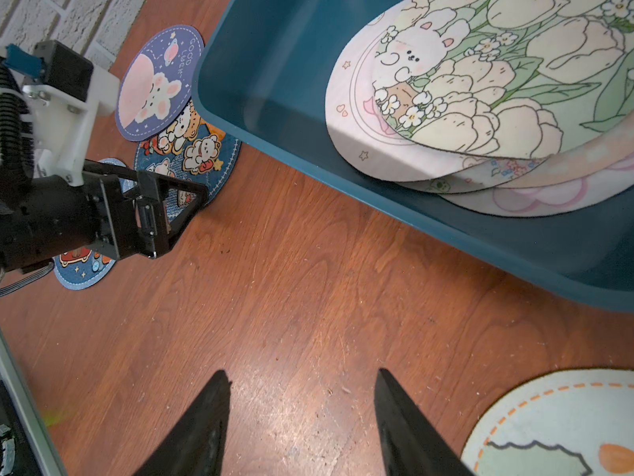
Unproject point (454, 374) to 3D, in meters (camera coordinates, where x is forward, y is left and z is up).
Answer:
(0.189, -0.094, -0.087)

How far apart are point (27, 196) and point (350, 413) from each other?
282 millimetres

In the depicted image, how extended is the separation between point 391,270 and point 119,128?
0.426 meters

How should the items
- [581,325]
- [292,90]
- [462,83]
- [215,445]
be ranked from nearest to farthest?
[215,445], [581,325], [462,83], [292,90]

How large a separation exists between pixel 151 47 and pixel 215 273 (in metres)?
0.356

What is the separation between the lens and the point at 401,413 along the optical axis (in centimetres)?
7.8

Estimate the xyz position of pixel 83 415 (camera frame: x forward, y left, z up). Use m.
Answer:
(0.305, 0.278, -0.197)

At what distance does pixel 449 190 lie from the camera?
0.207 metres

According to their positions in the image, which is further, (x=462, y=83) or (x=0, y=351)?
(x=0, y=351)

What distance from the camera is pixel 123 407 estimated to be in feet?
0.937

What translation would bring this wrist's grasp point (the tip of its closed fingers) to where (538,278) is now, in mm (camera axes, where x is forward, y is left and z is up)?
(32, -105, 32)

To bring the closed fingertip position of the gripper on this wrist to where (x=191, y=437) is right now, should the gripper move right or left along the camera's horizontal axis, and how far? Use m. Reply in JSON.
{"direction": "left", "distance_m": 0.031}

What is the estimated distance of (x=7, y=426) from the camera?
32.6cm

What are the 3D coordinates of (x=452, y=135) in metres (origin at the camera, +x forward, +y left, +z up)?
(0.196, -0.097, 0.069)

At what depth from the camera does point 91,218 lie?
215 millimetres

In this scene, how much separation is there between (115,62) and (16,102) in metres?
0.327

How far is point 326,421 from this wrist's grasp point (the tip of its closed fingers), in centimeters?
14.5

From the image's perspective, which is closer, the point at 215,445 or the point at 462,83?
the point at 215,445

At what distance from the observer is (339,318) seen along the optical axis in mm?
223

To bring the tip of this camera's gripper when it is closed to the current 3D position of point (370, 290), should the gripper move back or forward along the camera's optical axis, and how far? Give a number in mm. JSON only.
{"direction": "forward", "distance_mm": 122}

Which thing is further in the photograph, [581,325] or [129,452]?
[129,452]

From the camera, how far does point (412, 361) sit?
0.654 ft

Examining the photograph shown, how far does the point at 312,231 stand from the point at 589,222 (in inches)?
7.49

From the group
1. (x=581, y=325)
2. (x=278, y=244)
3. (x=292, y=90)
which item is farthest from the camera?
(x=292, y=90)

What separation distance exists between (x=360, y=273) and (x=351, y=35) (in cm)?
21.9

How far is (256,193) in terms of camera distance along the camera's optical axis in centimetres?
27.4

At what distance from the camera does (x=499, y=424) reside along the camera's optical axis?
176 mm
